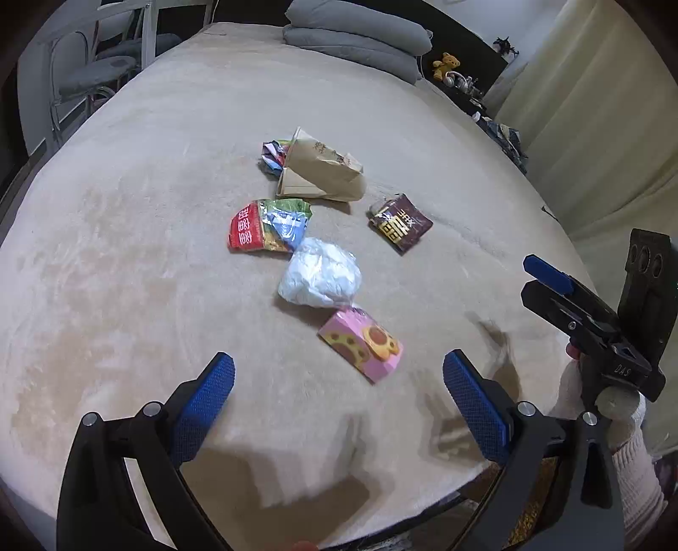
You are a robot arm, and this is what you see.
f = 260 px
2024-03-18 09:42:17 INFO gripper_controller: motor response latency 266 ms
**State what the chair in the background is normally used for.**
Sitting on.

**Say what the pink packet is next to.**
The pink packet is next to the crumpled white plastic wad.

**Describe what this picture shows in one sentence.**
Several crumpled wrappers, a brown paper piece, a white plastic wad and a pink packet lie on a beige bed, with blue-padded gripper jaws in the foreground and another gripper held at the right.

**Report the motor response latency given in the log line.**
The motor response latency is 266 ms.

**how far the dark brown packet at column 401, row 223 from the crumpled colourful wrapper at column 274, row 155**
5.9 inches

